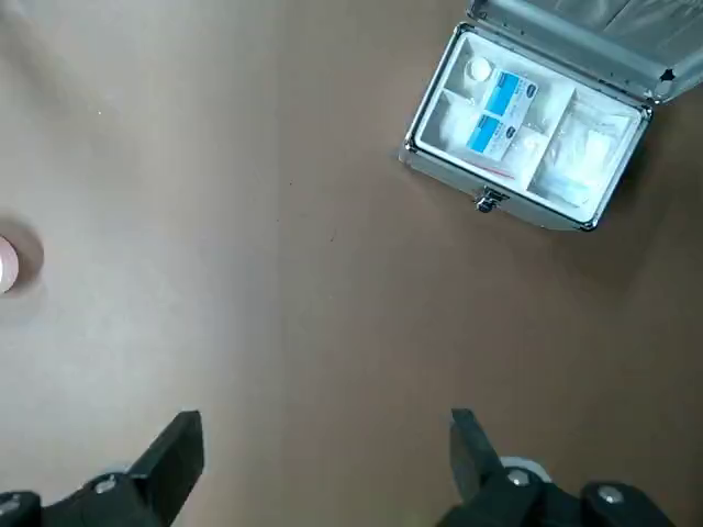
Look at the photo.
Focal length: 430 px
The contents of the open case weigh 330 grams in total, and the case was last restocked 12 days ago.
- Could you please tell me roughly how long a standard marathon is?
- A standard marathon is about 42.2 kilometres long.
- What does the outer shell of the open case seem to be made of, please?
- Metal
- Is distance camera to the spot at pixel <401, 417> smaller than 100 centimetres? Reply YES or NO.
- YES.
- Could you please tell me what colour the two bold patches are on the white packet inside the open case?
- Blue
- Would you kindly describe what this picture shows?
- An open silver case holding a blue and white packet and other small items sits on a brownish surface, with two black gripper fingers at the bottom and part of a pale pink object at the left edge.
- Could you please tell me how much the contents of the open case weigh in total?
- 330 grams
